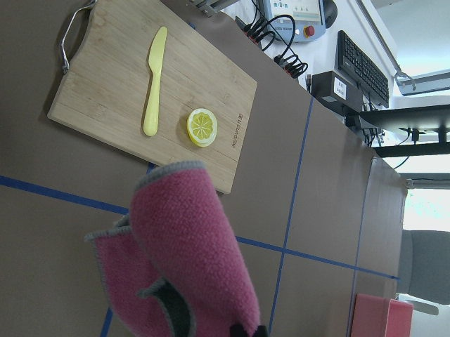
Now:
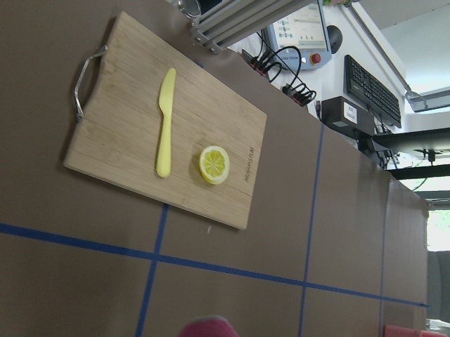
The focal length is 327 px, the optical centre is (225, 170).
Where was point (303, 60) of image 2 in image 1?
[296, 31]
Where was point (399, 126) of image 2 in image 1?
[387, 106]
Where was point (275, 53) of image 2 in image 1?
[269, 21]
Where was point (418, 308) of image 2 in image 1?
[389, 280]
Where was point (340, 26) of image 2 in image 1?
[336, 0]
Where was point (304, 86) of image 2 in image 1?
[296, 58]
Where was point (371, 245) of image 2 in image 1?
[350, 218]
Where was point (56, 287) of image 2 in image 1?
[41, 237]
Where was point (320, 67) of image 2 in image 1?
[313, 40]
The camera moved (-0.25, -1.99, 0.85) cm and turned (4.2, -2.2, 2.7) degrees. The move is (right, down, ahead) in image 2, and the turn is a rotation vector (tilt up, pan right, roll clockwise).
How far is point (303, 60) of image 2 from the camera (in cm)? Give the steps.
Match in image 1: (296, 31)
Lens distortion: small
Without the rotation = (296, 31) rotated by (-4.2, 2.2, -2.7) degrees = (301, 54)
Shift in y = 54 - 60 = -6 px, too small to triangulate
Estimated depth ≈ 94.5 cm
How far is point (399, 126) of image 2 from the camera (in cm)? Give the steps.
Match in image 1: (387, 106)
Lens distortion: small
Without the rotation = (387, 106) rotated by (-4.2, 2.2, -2.7) degrees = (398, 122)
Shift in y = 122 - 126 = -4 px, too small to triangulate
Estimated depth ≈ 142.2 cm
